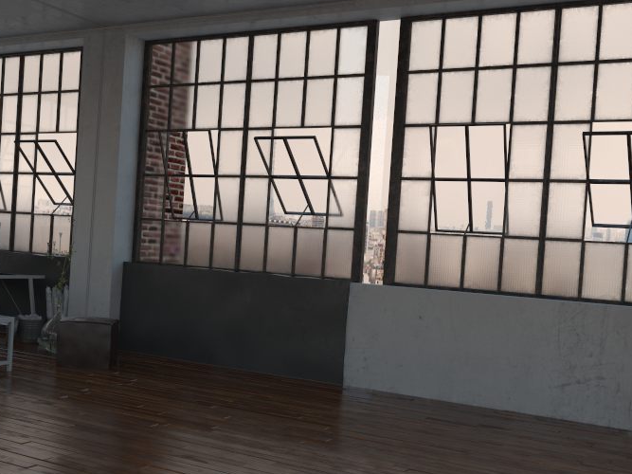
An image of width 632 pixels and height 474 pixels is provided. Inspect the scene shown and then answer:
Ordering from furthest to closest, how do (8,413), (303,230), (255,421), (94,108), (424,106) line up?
(94,108)
(303,230)
(424,106)
(255,421)
(8,413)

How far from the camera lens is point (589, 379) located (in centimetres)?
633

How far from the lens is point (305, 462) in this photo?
4529 mm

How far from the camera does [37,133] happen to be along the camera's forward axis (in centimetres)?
926

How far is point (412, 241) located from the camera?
23.5 ft

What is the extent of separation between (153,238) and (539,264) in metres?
3.84

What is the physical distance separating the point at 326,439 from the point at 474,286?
7.61ft

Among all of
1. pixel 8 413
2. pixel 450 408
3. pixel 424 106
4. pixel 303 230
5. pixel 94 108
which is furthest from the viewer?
pixel 94 108

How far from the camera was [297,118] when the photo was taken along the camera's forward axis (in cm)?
773

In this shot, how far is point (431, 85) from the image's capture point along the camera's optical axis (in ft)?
23.5

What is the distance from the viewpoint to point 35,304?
8.96 m

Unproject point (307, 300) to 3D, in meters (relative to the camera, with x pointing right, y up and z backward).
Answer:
(-0.08, -0.57, -7.43)

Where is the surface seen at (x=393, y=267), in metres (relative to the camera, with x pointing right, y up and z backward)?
(0.66, -0.26, -7.22)

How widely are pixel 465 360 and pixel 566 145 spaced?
72.5 inches

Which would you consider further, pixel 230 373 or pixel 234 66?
pixel 234 66

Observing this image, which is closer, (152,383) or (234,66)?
(152,383)

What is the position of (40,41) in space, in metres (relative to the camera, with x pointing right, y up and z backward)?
(-2.94, 2.09, -8.86)

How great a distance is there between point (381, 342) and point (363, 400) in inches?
27.2

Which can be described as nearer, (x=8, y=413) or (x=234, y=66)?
(x=8, y=413)

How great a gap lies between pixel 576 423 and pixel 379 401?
145 cm

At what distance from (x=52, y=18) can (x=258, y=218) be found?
2.88 metres

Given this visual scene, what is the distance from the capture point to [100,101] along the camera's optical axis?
843 centimetres

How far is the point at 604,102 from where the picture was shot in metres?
6.52
